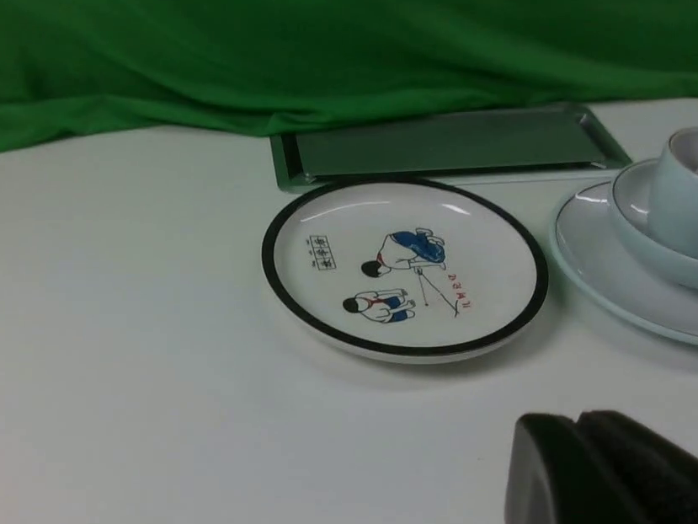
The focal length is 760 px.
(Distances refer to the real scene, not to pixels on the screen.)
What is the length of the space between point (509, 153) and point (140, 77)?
0.330 meters

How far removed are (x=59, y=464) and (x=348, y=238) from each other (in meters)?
0.255

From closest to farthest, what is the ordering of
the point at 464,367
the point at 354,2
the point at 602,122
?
the point at 464,367, the point at 354,2, the point at 602,122

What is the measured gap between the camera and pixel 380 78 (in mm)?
697

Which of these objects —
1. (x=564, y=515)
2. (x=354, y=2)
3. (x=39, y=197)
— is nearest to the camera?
(x=564, y=515)

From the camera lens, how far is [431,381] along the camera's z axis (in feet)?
1.523

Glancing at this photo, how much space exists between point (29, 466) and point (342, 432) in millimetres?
173

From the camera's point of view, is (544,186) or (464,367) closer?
(464,367)

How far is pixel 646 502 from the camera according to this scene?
0.311 ft

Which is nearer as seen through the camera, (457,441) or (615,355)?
(457,441)

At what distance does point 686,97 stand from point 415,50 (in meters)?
0.271

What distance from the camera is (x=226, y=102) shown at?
2.223 ft

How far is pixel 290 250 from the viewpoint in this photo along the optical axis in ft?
1.764

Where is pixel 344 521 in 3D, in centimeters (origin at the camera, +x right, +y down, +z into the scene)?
(-0.2, 13.2, 38.7)

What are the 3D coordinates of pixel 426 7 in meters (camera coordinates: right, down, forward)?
(0.065, -0.218, 0.665)

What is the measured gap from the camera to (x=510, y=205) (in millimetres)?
611

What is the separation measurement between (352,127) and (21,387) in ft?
1.220

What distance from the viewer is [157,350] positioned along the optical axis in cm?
47.1

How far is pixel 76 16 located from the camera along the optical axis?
2.059ft

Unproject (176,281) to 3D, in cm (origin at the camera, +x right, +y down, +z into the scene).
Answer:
(-12.0, 1.4, 52.1)

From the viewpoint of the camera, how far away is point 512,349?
49.0 cm

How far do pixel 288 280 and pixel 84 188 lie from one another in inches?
8.24

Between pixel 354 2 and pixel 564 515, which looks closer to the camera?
pixel 564 515
